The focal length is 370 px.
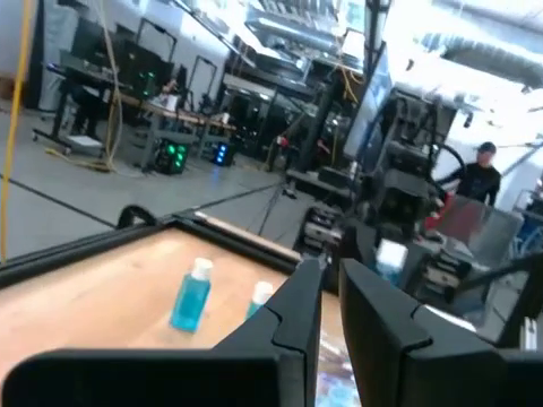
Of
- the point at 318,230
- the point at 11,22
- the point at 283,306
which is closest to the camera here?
the point at 283,306

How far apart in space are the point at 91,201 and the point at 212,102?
3024 millimetres

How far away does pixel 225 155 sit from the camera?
6.154m

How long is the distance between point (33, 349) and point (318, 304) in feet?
1.258

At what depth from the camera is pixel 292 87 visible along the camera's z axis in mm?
5794

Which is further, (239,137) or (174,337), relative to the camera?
(239,137)

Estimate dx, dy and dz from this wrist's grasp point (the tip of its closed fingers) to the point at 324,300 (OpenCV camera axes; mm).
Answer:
(84, 165, 586)

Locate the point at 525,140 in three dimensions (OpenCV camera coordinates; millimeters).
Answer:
(3429, -849, 4719)

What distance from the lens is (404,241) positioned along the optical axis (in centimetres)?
38.4

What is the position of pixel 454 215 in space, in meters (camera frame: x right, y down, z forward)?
(1.312, 0.085, 2.548)

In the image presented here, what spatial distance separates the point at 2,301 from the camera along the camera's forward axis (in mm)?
409

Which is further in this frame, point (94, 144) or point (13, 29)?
point (13, 29)

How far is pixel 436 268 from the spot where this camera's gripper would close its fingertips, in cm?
31.4

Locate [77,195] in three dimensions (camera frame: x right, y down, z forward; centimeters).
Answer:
(-171.4, -7.4, 334.1)

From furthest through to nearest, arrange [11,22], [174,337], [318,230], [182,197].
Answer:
1. [11,22]
2. [182,197]
3. [174,337]
4. [318,230]

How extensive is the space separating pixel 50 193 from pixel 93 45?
7.019 ft

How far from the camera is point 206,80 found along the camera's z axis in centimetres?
573.8

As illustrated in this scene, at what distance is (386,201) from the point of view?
382 millimetres

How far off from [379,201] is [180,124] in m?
5.506

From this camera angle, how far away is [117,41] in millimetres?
4533

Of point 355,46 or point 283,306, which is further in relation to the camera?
point 355,46

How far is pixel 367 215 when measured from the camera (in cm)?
40.4

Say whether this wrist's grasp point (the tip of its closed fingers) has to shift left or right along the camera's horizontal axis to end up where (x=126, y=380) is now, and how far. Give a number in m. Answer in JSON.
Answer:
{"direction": "left", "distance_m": 0.031}

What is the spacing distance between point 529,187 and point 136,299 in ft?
17.735

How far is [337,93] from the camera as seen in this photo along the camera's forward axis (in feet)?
4.784

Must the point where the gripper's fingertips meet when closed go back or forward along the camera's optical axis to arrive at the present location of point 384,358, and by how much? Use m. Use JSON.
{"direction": "back", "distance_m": 0.040}

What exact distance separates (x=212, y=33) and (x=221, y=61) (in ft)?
1.382
